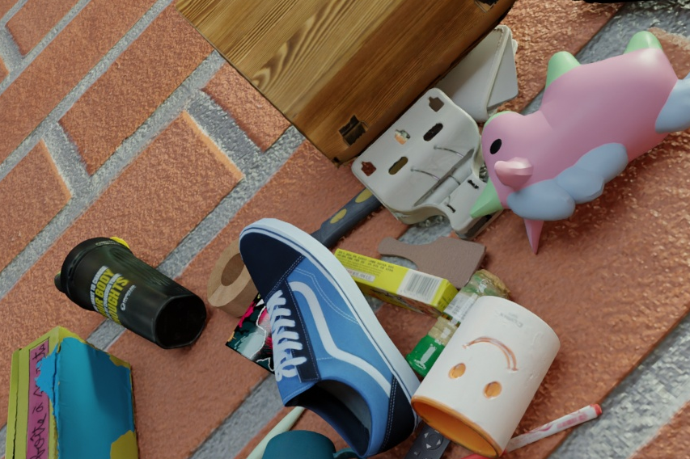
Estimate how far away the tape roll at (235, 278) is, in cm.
84.5
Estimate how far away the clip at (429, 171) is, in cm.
76.0
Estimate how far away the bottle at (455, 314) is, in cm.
66.7
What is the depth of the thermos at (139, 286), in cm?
90.7
